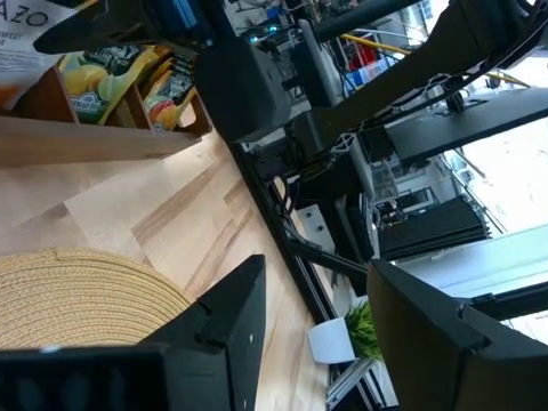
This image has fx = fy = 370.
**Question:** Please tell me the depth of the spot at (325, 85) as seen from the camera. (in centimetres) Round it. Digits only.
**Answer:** 85

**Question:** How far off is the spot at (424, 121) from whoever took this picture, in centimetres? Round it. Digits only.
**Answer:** 101

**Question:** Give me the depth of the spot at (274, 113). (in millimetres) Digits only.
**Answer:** 160

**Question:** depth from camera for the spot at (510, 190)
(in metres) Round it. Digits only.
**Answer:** 3.98

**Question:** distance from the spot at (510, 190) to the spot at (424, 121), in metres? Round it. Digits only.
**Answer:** 3.70

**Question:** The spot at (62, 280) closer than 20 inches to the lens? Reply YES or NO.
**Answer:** YES

